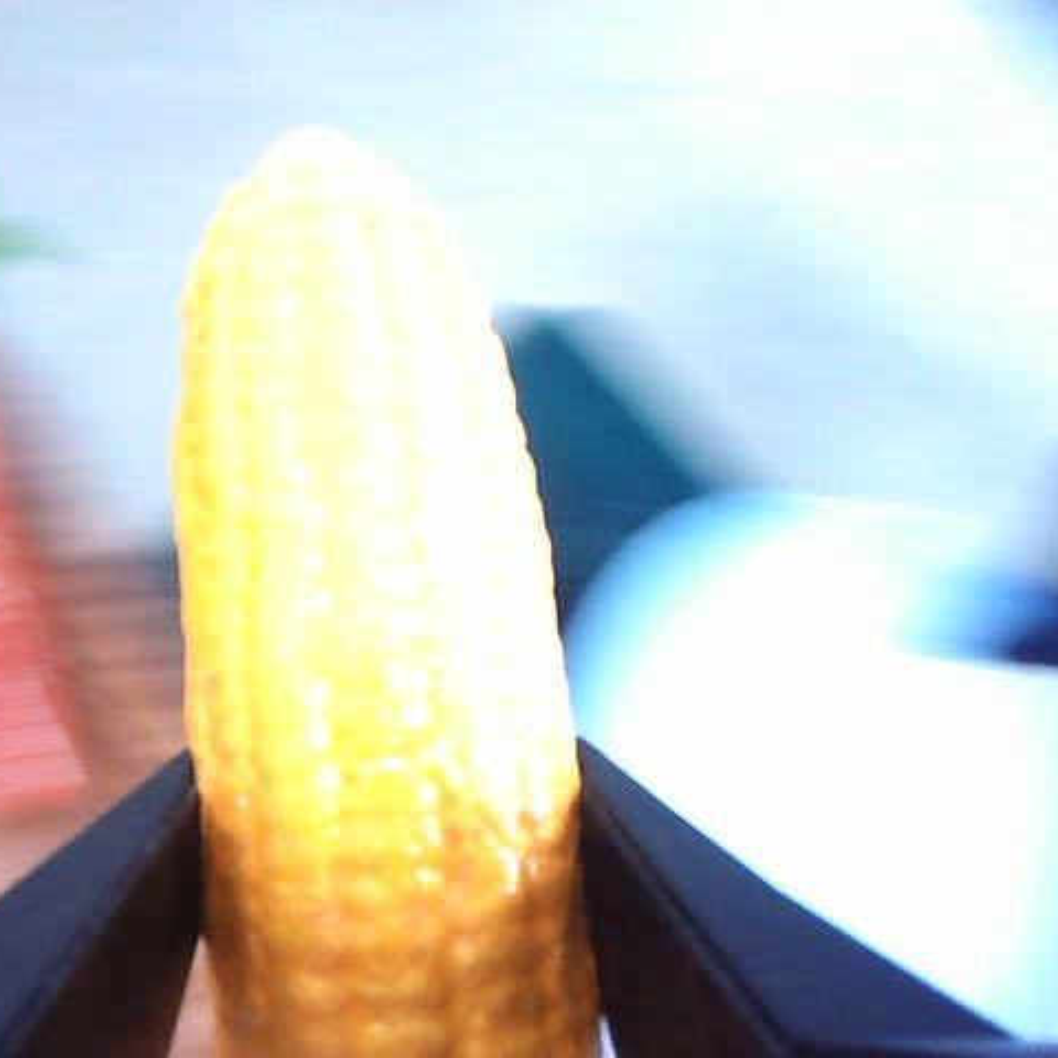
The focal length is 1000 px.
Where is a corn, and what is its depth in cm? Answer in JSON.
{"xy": [371, 642], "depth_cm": 9.1}
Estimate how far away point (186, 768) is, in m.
0.113
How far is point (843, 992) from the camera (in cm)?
7.2
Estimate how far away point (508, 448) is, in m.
0.107
